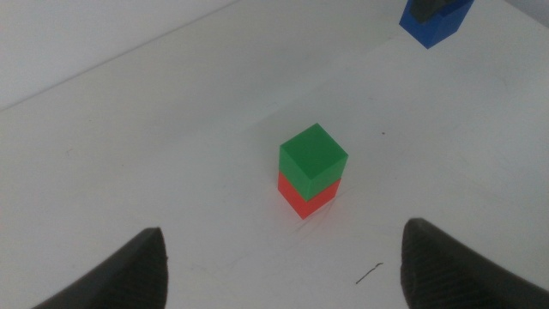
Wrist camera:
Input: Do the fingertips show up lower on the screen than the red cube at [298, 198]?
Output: Yes.
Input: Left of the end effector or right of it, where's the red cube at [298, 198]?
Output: Right.
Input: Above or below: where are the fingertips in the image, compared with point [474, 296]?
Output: Above.
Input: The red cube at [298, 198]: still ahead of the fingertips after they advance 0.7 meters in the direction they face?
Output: No.
